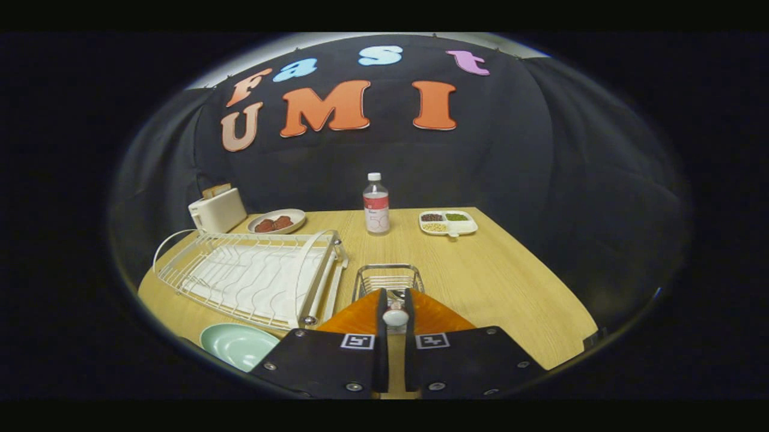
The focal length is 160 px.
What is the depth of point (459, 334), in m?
0.064
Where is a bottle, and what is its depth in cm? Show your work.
Pixel: (375, 192)
Opposite edges: (375, 172), (376, 234)
Apparent size = sqrt((376 - 375)^2 + (234 - 172)^2) = 62 px
Real size ≈ 16.6 cm
Distance = focal length * real size / apparent size = 160 * 16.6 / 62 = 42.8 cm
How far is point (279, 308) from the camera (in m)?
0.220
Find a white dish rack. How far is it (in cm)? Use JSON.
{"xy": [255, 275], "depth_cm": 27.9}
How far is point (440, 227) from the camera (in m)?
0.452
